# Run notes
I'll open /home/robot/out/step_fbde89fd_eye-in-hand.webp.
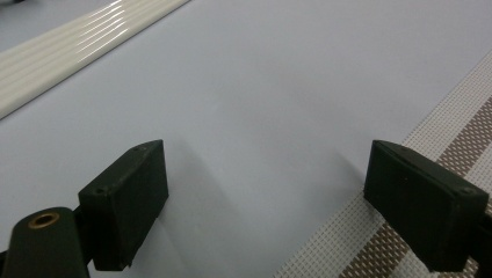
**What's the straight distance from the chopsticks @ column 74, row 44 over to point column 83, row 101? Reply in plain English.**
Just about 4.0 cm.

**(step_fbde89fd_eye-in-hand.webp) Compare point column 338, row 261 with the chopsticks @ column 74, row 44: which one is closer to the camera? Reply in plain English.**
point column 338, row 261

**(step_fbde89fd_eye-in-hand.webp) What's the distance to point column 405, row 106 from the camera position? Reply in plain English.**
Estimated at 12.2 cm.

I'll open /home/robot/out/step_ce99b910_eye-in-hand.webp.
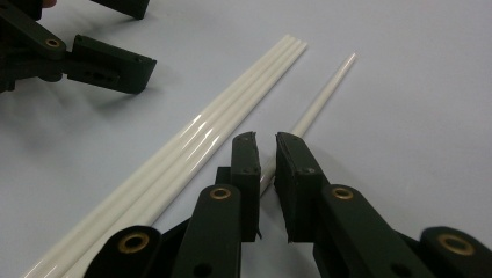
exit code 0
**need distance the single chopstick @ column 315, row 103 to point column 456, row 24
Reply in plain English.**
Best guess: 10.2 cm.

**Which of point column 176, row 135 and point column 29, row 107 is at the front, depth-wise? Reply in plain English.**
Point column 176, row 135 is in front.

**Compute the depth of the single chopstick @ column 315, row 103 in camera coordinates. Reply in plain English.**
It's 13.2 cm away.

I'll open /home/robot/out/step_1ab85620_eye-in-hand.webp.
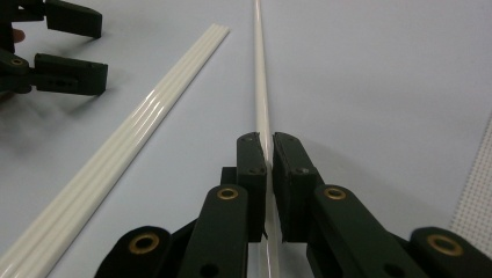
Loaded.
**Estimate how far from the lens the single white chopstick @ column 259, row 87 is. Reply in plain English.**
It's about 14.7 cm away.

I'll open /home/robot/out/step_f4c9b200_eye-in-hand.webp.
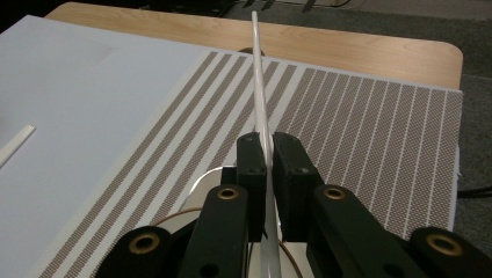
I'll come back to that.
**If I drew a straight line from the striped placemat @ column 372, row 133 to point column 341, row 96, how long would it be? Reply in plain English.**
The distance is about 5.2 cm.

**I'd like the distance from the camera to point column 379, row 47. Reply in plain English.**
Somewhere near 32.0 cm.

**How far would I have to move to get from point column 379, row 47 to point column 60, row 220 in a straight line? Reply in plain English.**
Straight line: 41.4 cm.

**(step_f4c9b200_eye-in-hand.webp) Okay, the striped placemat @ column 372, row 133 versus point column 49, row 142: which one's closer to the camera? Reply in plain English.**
I'd say the striped placemat @ column 372, row 133.

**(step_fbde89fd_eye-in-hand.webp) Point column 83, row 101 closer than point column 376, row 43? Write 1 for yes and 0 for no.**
1

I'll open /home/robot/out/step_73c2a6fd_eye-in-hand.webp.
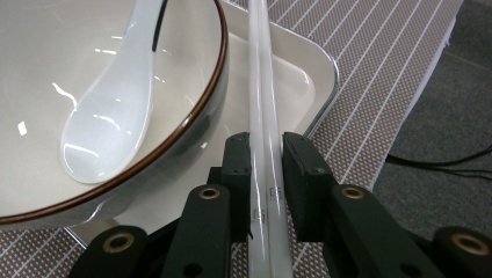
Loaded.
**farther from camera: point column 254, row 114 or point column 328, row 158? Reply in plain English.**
My answer is point column 328, row 158.

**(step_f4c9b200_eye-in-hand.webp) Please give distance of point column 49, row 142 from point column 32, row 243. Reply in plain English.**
My estimate is 13.1 cm.

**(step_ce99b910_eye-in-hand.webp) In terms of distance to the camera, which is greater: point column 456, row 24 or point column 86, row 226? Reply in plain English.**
That's point column 456, row 24.

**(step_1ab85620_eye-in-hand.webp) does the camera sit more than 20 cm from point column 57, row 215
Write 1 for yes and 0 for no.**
0

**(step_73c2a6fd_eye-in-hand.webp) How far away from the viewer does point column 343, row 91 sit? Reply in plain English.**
Somewhere near 15.5 cm.

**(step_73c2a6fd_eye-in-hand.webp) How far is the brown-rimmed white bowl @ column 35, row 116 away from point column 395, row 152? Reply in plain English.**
~97.0 cm

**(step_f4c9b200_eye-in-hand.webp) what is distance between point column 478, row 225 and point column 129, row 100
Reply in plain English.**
Straight line: 100.6 cm.

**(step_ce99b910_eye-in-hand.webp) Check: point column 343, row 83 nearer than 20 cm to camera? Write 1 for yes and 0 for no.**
1

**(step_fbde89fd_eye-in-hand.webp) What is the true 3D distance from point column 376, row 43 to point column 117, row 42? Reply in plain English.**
Close to 14.6 cm.

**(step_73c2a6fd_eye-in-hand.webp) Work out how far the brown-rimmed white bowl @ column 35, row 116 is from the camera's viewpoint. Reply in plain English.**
Depth: 11.9 cm.

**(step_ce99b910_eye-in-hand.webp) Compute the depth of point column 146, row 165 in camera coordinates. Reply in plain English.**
About 12.4 cm from the camera.

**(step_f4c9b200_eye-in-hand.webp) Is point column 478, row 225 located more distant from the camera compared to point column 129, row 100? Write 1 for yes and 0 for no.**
1

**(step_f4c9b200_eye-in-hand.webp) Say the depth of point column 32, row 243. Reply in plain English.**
It's roughly 24.3 cm from the lens.

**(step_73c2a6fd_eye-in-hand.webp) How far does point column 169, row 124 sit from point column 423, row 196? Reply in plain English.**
About 92.1 cm apart.

